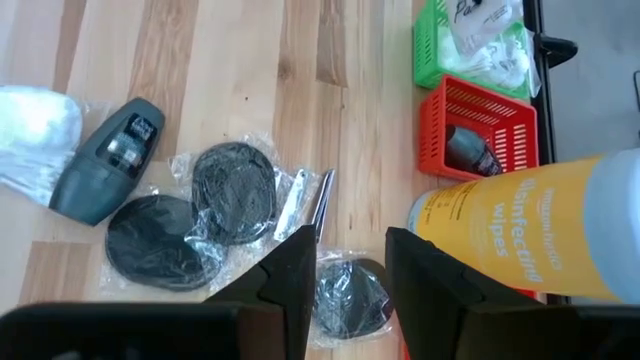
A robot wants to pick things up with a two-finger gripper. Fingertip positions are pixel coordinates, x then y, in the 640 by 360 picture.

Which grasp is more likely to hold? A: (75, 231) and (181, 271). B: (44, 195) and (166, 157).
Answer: B

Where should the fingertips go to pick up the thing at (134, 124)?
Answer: [[79, 141], [159, 179]]

